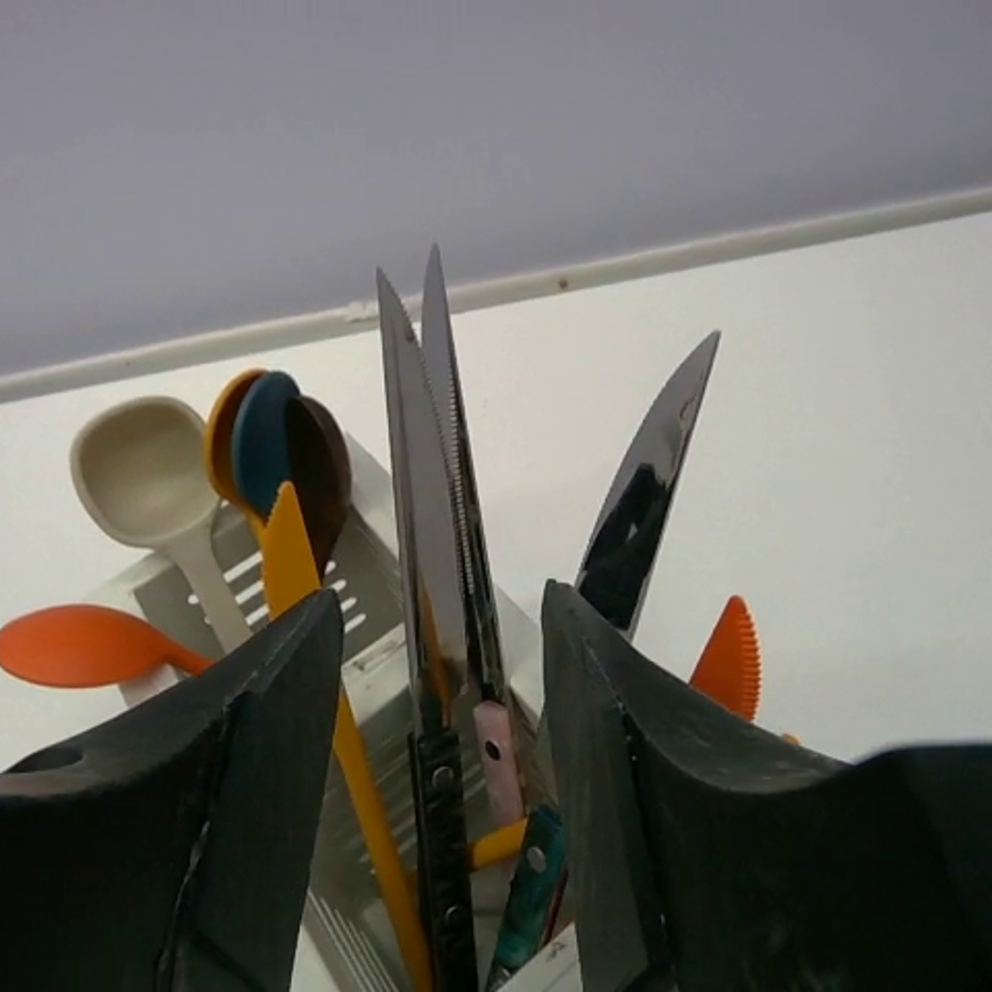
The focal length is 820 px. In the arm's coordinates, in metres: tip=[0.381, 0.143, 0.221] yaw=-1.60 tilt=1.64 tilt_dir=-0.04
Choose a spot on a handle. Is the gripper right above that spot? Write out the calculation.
Handle: at (435, 753)
Spot straight below the gripper: (591, 931)
Gap right in the picture ≈ -0.017 m
Gap up in the picture ≈ 0.001 m
Picture right, in the arm's axes = (cos(yaw), sin(yaw)) = (cos(-1.60), sin(-1.60)) = (-0.029, -1.000)
Picture up, in the arm's axes = (-sin(yaw), cos(yaw)) = (1.000, -0.029)
Move = gap right × picture right + gap up × picture up = -0.017 × (-0.029, -1.000) + 0.001 × (1.000, -0.029) = (0.001, 0.017) m
New position = tip + move = (0.381, 0.143) + (0.001, 0.017) = (0.382, 0.160) m
Length of the move = √(0.001² + 0.017²) = 0.017 m
Lined up (within 0.02 m)? 0.017 < 0.02, so yes
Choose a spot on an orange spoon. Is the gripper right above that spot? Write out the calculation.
Orange spoon: at (81, 645)
Spot straight below the gripper: (591, 931)
Gap right in the picture ≈ -0.117 m
Gap up in the picture ≈ 0.039 m
Picture right, in the arm's axes = (cos(yaw), sin(yaw)) = (cos(-1.60), sin(-1.60)) = (-0.029, -1.000)
Picture up, in the arm's axes = (-sin(yaw), cos(yaw)) = (1.000, -0.029)
Move = gap right × picture right + gap up × picture up = -0.117 × (-0.029, -1.000) + 0.039 × (1.000, -0.029) = (0.042, 0.116) m
New position = tip + move = (0.381, 0.143) + (0.042, 0.116) = (0.423, 0.259) m
Length of the move = √(0.042² + 0.116²) = 0.123 m
Lined up (within 0.02 m)? 0.123 ≥ 0.02, so no
